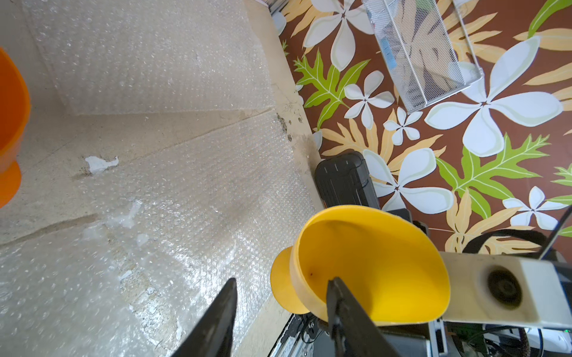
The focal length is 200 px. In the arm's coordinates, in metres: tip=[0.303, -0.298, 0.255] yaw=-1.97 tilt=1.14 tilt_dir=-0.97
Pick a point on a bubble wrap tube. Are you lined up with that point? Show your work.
Bubble wrap tube: pixel (66, 315)
Spot straight below the gripper: (132, 277)
Offset right in the image: about -0.047 m
Offset up in the image: about -0.030 m
Image right, in the arm's axes = (cos(yaw), sin(yaw)) = (cos(-1.97), sin(-1.97)) = (-0.389, -0.921)
Image up, in the arm's axes = (-sin(yaw), cos(yaw)) = (0.921, -0.389)
Move = offset right * image right + offset up * image up = -0.047 * (-0.389, -0.921) + (-0.030) * (0.921, -0.389) = (-0.009, 0.055) m
New position = tip + move = (0.303, -0.298) + (-0.009, 0.055) = (0.294, -0.243) m
Length of the move = sqrt((-0.009)^2 + 0.055^2) = 0.056 m
Lined up (within 0.02 m)? 0.056 >= 0.02, so no
